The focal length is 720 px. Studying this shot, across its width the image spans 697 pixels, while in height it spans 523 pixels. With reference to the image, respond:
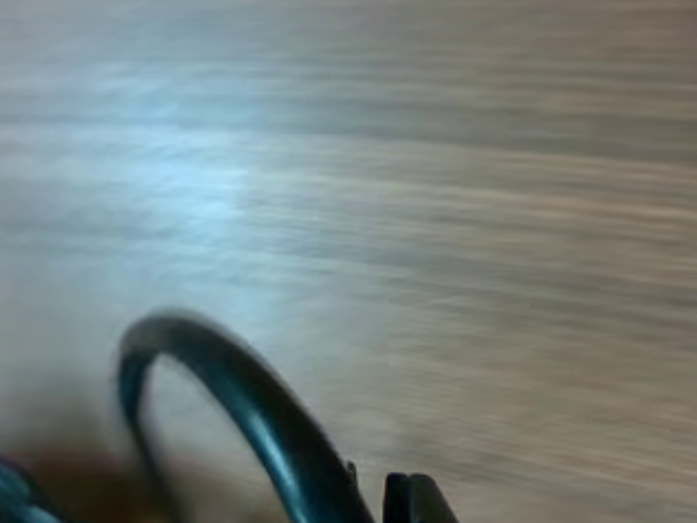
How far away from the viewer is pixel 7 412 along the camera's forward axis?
279 mm

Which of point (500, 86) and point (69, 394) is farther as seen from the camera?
point (69, 394)

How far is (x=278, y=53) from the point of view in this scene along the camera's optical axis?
9.65 inches

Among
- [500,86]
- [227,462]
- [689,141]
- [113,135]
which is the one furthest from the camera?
[113,135]

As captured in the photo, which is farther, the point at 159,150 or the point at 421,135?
the point at 159,150

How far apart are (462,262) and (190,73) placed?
0.121 metres

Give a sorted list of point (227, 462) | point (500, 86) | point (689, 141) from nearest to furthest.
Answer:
point (689, 141)
point (500, 86)
point (227, 462)

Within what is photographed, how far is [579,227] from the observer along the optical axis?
0.675ft

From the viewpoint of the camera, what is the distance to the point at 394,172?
0.746 feet

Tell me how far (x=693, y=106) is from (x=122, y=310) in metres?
0.201

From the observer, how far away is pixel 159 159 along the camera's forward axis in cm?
26.1

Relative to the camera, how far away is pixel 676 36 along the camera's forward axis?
0.198m

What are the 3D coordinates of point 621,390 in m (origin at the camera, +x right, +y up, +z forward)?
(0.078, -0.036, 0.199)

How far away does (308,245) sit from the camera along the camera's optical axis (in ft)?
0.778

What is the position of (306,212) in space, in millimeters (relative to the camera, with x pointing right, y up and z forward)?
(-13, 17, 238)

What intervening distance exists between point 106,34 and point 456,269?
0.533ft

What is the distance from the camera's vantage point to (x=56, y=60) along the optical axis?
0.281 metres

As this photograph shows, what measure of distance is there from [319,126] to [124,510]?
15.2 centimetres

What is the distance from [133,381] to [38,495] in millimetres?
57

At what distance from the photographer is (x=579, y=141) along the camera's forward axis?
207 mm

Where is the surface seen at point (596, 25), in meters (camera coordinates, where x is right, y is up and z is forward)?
(0.074, 0.070, 0.207)

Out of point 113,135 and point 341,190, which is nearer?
point 341,190

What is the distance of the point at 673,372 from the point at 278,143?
14.3cm
